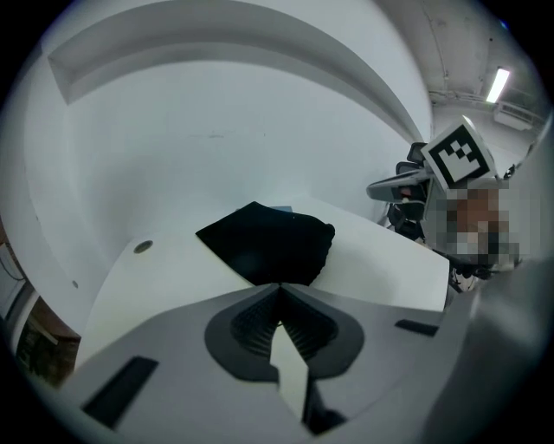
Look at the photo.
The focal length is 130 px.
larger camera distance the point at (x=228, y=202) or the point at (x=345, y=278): the point at (x=228, y=202)
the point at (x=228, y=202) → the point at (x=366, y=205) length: 103 cm
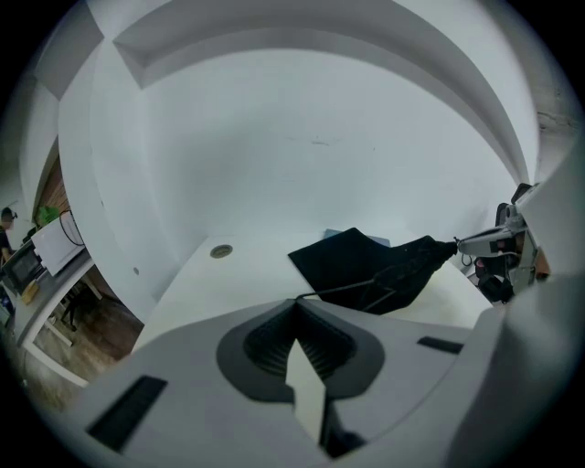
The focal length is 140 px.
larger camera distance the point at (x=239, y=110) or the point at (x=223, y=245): the point at (x=223, y=245)
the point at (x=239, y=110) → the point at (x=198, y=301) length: 46 cm
